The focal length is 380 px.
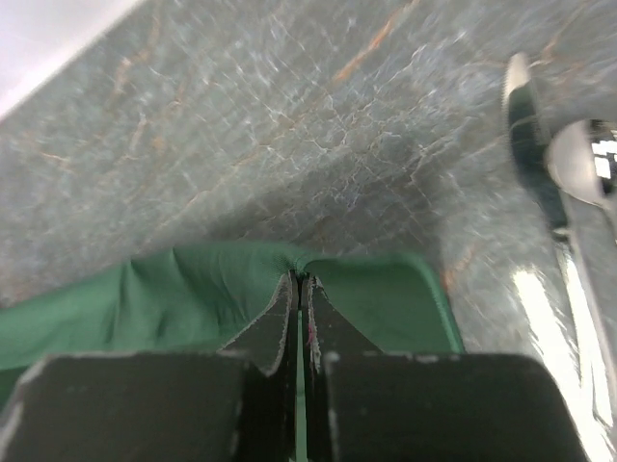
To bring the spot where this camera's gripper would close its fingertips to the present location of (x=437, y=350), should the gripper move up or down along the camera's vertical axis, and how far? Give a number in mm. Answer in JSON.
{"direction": "down", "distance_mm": 58}

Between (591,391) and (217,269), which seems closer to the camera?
(591,391)

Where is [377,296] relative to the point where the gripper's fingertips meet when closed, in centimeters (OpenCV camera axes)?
(4.8, 2.2, 9.6)

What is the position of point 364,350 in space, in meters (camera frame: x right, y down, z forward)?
(0.012, 0.025, 0.078)

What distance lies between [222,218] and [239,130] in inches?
3.03

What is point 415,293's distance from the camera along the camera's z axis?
0.244 metres

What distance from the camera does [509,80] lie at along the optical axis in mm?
235

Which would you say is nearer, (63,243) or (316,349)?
(316,349)

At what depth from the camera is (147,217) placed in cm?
36.8

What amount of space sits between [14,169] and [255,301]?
0.387 metres

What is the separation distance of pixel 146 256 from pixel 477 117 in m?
0.314

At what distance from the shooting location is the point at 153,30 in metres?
0.357

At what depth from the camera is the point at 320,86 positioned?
288 millimetres

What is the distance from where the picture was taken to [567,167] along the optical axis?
8.55 inches

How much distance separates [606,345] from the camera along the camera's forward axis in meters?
0.219

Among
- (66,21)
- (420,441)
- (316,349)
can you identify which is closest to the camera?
(420,441)

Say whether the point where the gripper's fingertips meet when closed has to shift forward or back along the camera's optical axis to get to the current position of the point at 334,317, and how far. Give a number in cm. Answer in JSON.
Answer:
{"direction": "back", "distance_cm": 4.9}

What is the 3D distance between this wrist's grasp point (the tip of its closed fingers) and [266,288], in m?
0.132

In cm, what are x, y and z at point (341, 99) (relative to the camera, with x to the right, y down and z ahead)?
(2.6, -9.9, 28.2)

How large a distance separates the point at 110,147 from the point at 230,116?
0.152 metres

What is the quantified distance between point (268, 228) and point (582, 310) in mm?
221

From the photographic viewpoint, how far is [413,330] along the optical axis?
0.249 m

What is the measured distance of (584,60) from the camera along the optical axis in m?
0.219

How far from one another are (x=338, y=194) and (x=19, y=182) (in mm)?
412

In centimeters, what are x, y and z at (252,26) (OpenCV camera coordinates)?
(-4.6, -17.2, 31.2)

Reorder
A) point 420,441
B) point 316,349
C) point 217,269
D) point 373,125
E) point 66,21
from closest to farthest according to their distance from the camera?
point 420,441, point 316,349, point 373,125, point 217,269, point 66,21

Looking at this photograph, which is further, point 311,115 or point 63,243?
point 63,243
